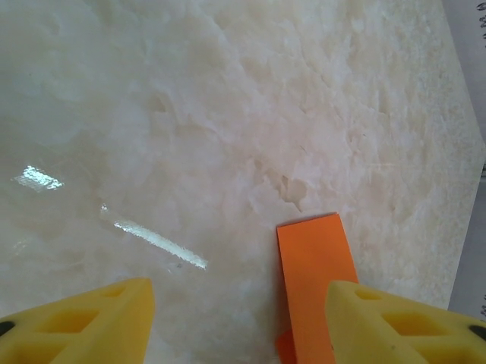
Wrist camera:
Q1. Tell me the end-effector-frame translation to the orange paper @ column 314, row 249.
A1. right: 71 millimetres / down: 108 millimetres / forward: 159 millimetres

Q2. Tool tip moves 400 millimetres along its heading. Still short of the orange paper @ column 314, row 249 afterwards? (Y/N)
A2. N

